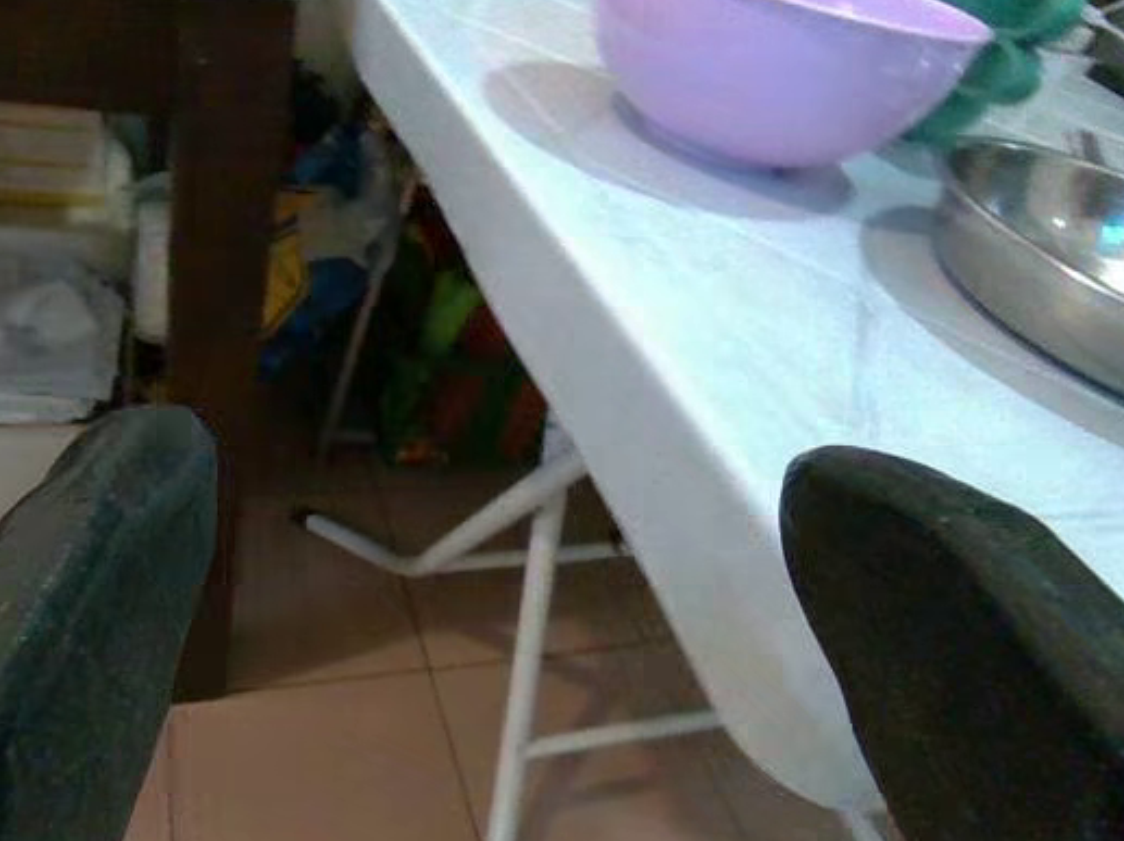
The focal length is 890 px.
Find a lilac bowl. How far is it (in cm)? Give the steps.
Position in the image: (755, 53)
Edge pixels: (597, 12), (938, 102)
Apparent span = √((938 - 597)² + (102 - 12)²) = 353 px
True span ≈ 12.2 cm
Depth = focal length × true span / apparent span = 890 × 12.2 / 353 = 30.8 cm
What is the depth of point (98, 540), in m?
0.069
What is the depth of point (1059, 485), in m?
0.220
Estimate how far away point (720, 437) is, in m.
0.202
